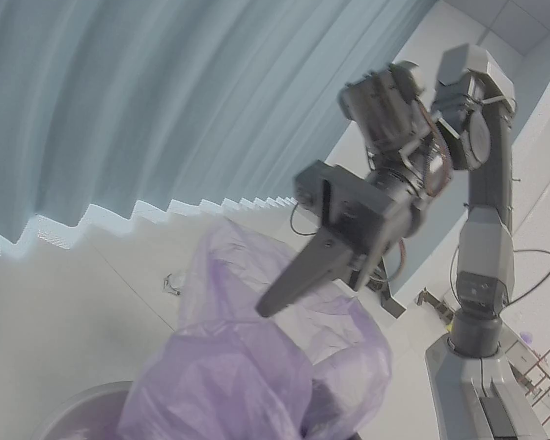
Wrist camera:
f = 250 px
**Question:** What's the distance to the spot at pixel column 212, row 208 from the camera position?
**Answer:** It's roughly 1295 mm from the lens.

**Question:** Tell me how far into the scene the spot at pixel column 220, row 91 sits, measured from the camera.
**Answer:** 824 mm from the camera.

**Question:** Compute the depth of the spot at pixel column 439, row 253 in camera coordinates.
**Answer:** 1323 mm.

